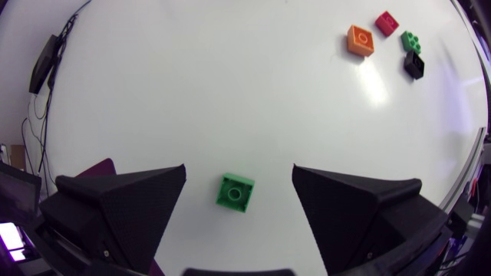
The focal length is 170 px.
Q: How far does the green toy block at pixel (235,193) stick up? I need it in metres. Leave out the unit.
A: 0.022
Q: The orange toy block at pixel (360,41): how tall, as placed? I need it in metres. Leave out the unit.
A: 0.023
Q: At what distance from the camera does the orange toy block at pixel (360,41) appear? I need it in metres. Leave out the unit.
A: 0.157
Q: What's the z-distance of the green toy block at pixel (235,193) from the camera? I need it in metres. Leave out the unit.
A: 0.175
